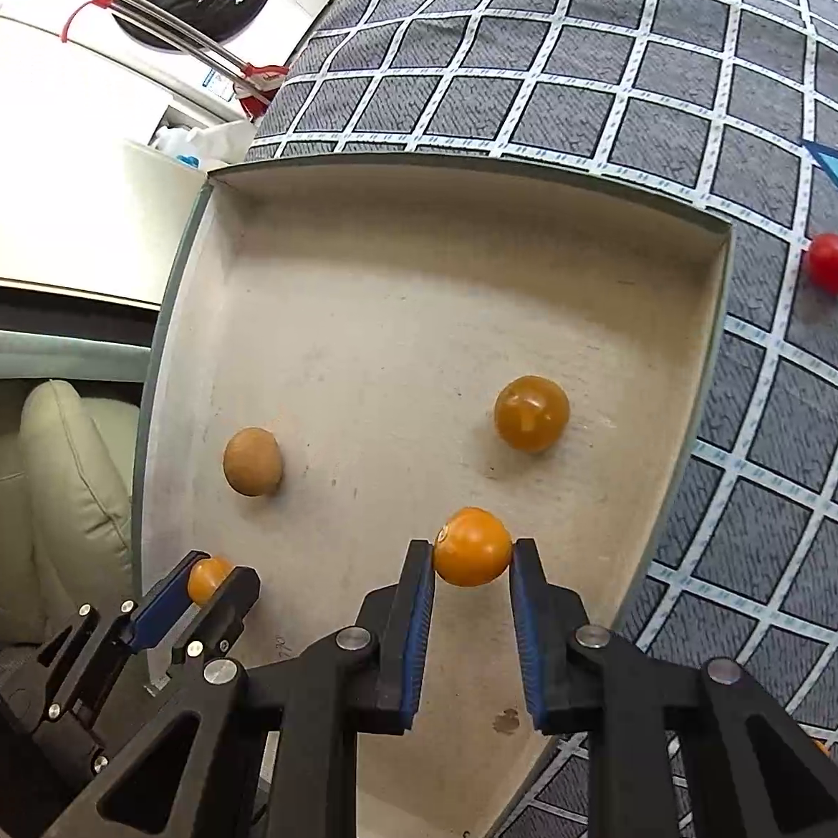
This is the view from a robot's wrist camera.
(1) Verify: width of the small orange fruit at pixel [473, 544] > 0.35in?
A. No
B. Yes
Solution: B. Yes
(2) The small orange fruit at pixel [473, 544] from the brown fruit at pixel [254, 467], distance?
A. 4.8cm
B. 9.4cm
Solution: B. 9.4cm
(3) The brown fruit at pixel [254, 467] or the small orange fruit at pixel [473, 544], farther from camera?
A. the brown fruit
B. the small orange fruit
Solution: A. the brown fruit
